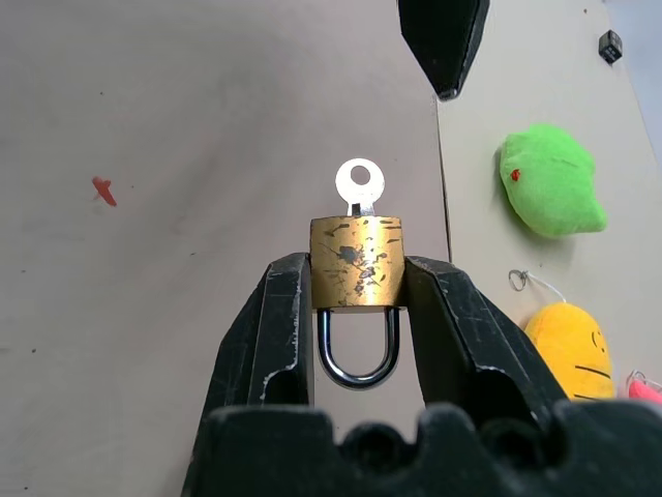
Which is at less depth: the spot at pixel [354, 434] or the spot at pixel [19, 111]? the spot at pixel [354, 434]
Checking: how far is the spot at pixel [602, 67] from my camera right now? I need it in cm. approx. 52.3 cm
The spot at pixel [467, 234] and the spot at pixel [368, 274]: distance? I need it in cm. approx. 21.0 cm
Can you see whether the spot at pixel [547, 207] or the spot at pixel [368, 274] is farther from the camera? the spot at pixel [547, 207]
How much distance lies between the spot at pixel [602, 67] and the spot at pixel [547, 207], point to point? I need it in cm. approx. 36.5 cm
